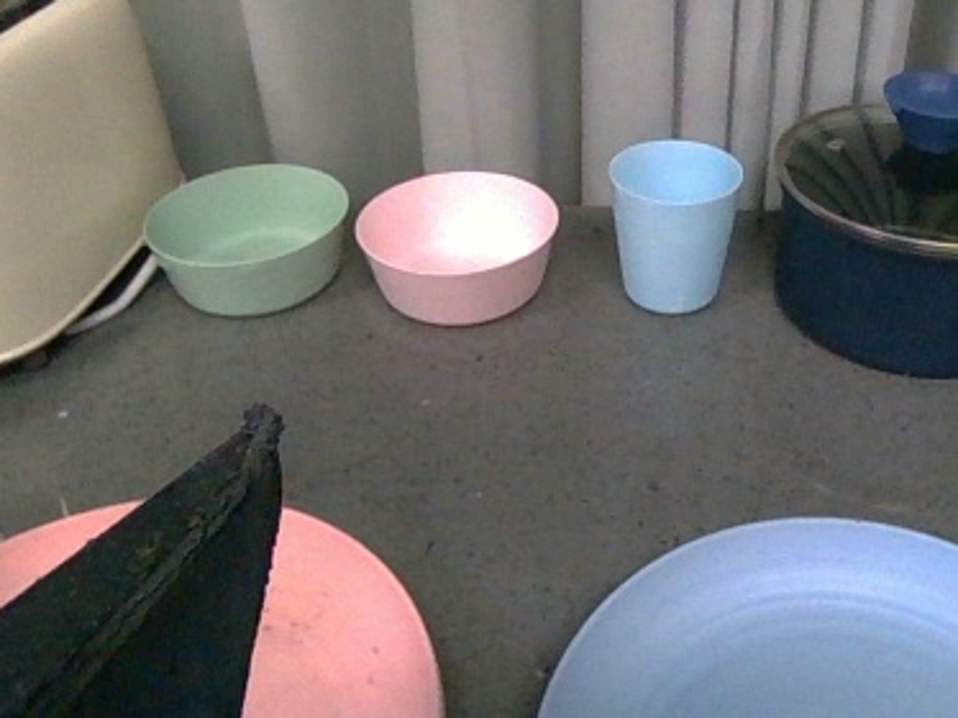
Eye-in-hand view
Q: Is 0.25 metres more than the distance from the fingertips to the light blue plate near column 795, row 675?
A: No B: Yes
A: A
